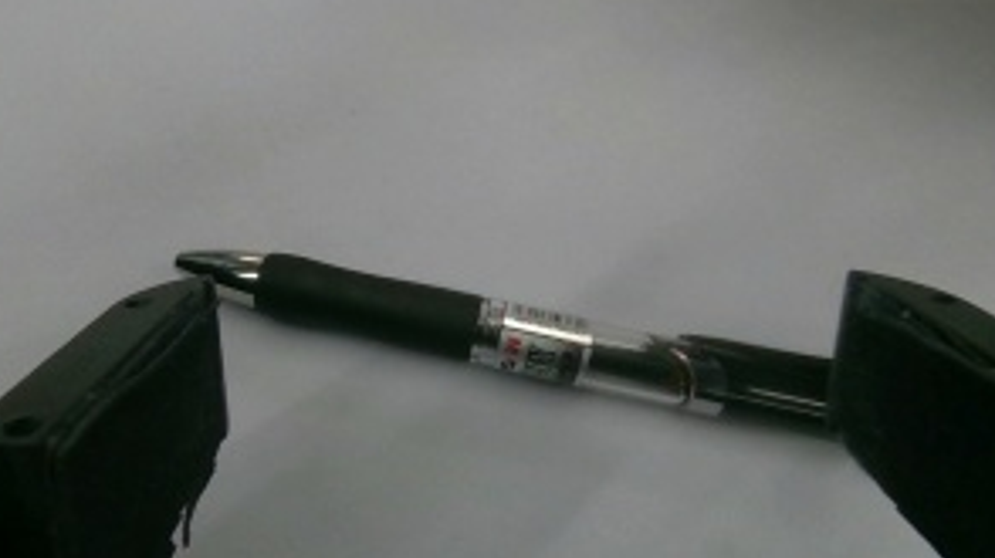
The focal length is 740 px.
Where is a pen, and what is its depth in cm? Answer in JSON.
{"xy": [695, 373], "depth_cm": 12.5}
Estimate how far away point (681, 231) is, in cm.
14.7
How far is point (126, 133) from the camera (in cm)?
14.8
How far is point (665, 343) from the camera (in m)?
0.13
